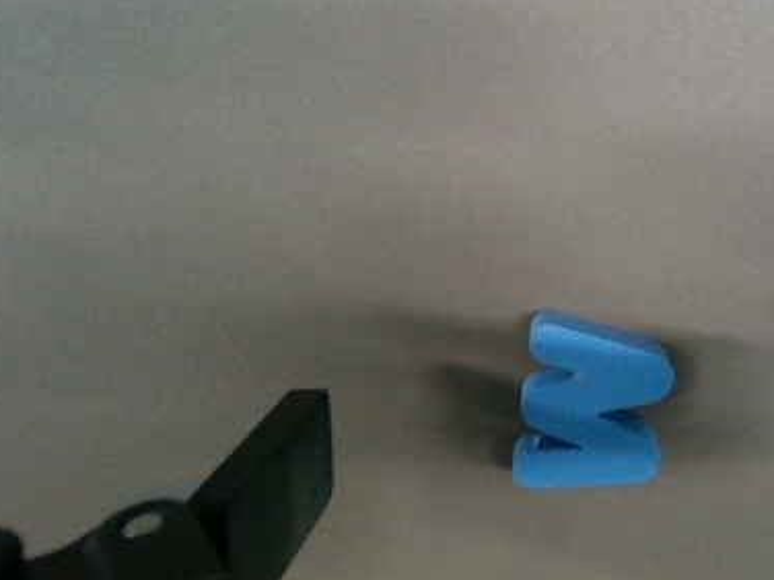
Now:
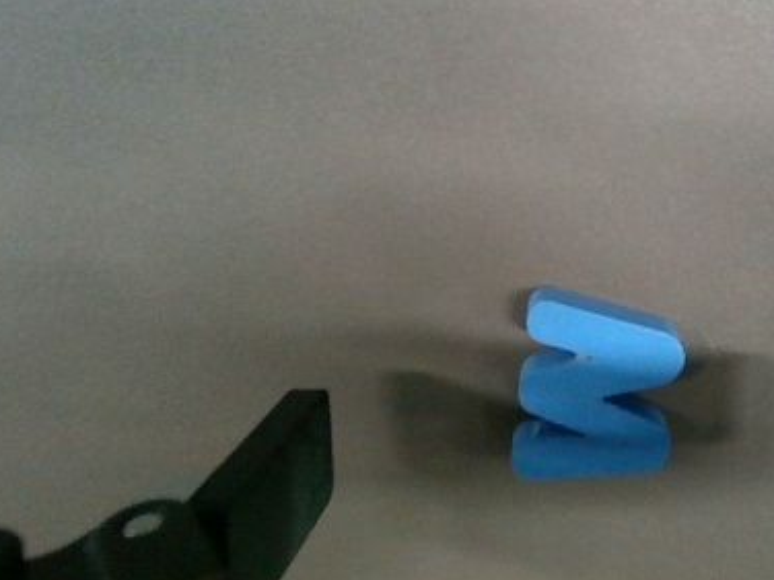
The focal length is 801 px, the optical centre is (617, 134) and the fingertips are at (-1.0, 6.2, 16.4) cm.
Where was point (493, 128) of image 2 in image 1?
[487, 144]
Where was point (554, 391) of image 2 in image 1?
[553, 407]
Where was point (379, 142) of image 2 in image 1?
[374, 152]
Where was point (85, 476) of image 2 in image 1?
[85, 472]
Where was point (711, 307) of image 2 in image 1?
[698, 330]
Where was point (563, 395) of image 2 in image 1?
[561, 411]
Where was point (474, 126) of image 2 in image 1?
[469, 141]
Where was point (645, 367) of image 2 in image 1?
[637, 386]
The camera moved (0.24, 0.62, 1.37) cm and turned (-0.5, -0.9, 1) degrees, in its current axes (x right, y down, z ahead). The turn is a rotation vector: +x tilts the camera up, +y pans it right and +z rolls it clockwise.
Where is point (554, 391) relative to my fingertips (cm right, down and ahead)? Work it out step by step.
Same point in image 1: (553, 407)
Lens distortion: small
Corrected for the turn = (553, 407) rotated by (0.5, 0.9, -1) degrees = (571, 400)
Shift in x = 571 − 554 = 17 px
Pixels from centre = 571 − 617 = -46 px
Depth = (focal length × move right − pixels from centre × move ahead) ÷ shift = (801 × 0.24 − (-46) × 1.37) ÷ 17 = (192.24 − (-63.02)) ÷ 17 = 255.26 ÷ 17 = 15.0 cm
Right of the camera = (x − centre x) × depth ÷ focal length = (554 − 617) × 15.0 ÷ 801 = -1.2 cm
Down from the camera = (y − centre y) × depth ÷ focal length = (391 − 134) × 15.0 ÷ 801 = 4.8 cm
From the fingertips = (right, down, depth) − fingertips = (-1.2, 4.8, 15.0) − (-1.0, 6.2, 16.4) = (-0.2, -1.4, -1.4) cm
Would the fingertips close on that exact spot? maybe
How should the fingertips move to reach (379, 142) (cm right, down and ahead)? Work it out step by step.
Same point in image 1: (374, 152)
Lens distortion: small
Corrected for the turn = (374, 152) rotated by (0.5, 0.9, -1) degrees = (388, 149)
Shift in x = 388 − 379 = 9 px, too small to triangulate
Depth by eye ≈ 15.2 cm
Right of the camera = (x − centre x) × depth ÷ focal length = (379 − 617) × 15.2 ÷ 801 = -4.5 cm
Down from the camera = (y − centre y) × depth ÷ focal length = (142 − 134) × 15.2 ÷ 801 = 0.2 cm
From the fingertips = (right, down, depth) − fingertips = (-4.5, 0.2, 15.2) − (-1.0, 6.2, 16.4) = (-3.5, -6.0, -1.2) cm
Would the fingertips close on that exact spot? no
